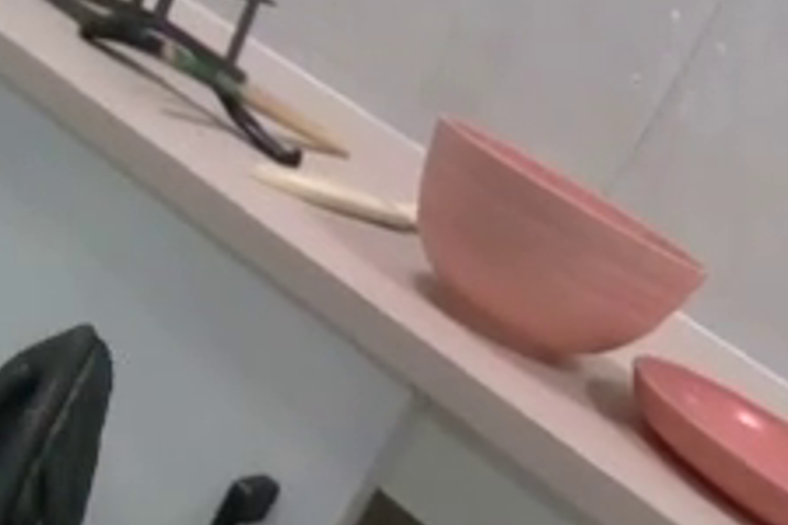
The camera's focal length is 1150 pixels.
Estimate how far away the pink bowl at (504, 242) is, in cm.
51.9
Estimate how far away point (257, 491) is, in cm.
48.3
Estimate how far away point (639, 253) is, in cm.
47.6
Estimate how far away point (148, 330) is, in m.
0.54
